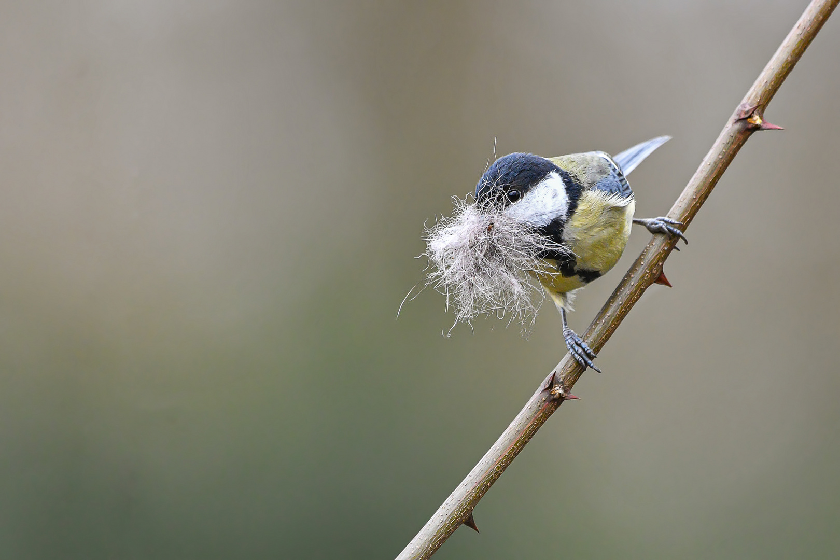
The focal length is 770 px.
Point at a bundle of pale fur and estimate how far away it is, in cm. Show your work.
Location: (487, 264)
Edge pixels: (437, 223), (539, 304)
Span in the image = √((539 - 437)² + (304 - 223)²) = 130 px
Physical span ≈ 3.8 cm
Distance = focal length · physical span / span in the image = 770 · 3.8 / 130 = 22.5 cm
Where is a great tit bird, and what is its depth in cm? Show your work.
Location: (573, 217)
Edge pixels: (558, 158), (598, 371)
Span in the image = √((598 - 558)² + (371 - 158)²) = 217 px
Physical span ≈ 7.3 cm
Distance = focal length · physical span / span in the image = 770 · 7.3 / 217 = 25.9 cm
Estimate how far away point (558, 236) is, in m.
0.251
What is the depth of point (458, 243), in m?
0.227
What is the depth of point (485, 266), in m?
0.227
